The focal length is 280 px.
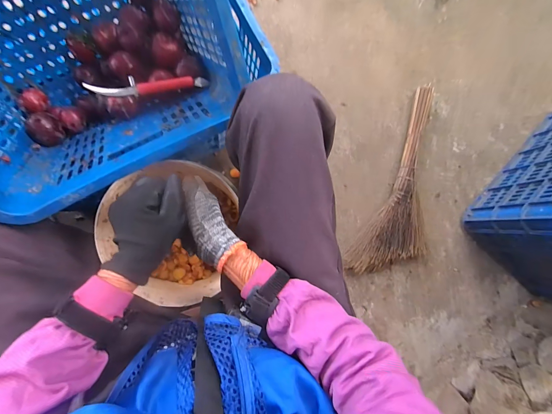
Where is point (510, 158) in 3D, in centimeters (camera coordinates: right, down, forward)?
(75.6, -15.7, 88.9)

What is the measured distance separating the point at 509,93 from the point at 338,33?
0.626 meters

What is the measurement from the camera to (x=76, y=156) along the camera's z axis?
1.473ft

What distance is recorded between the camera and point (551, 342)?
772 mm

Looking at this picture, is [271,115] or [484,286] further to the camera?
[484,286]

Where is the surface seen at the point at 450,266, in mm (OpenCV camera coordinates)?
(541, 183, 853)

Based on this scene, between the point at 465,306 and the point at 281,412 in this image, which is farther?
the point at 465,306

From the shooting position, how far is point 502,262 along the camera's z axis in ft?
2.822

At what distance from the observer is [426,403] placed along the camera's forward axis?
0.811 ft

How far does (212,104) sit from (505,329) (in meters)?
1.060

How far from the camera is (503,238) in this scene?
2.607 ft

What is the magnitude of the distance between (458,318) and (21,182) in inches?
42.94

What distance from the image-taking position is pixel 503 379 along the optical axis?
2.497 ft

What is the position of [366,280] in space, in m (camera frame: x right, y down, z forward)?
(0.268, 0.217, 0.815)

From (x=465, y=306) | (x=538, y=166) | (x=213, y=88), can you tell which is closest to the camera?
(x=213, y=88)

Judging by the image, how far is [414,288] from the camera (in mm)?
833

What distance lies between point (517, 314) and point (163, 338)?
1031mm

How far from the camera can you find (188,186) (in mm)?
352

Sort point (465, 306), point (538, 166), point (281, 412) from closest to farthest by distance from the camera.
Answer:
point (281, 412) → point (538, 166) → point (465, 306)

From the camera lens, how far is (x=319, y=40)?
0.840m

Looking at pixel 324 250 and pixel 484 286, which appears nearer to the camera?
pixel 324 250

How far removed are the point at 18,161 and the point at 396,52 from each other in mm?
978

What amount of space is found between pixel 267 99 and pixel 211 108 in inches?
6.71
